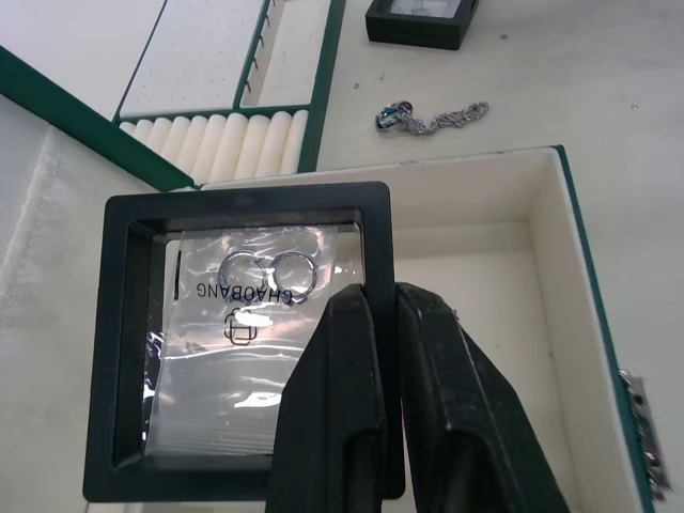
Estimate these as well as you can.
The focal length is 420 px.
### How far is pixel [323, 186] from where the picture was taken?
~0.100 m.

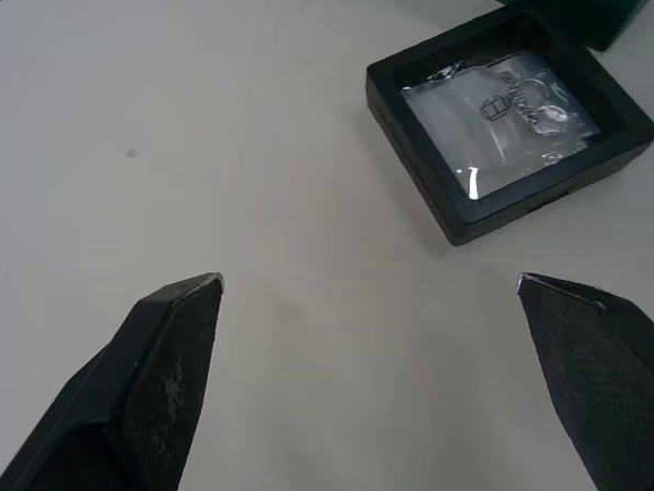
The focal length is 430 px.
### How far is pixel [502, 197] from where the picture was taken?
~0.127 m.

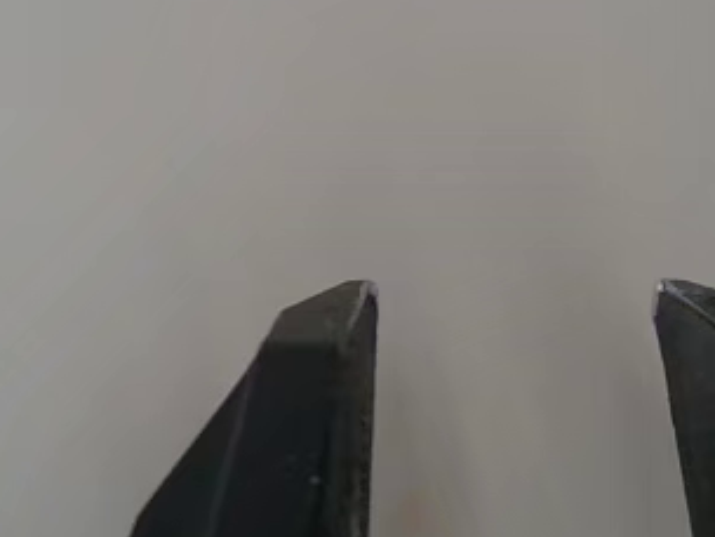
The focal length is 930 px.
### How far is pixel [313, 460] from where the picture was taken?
~0.067 m.

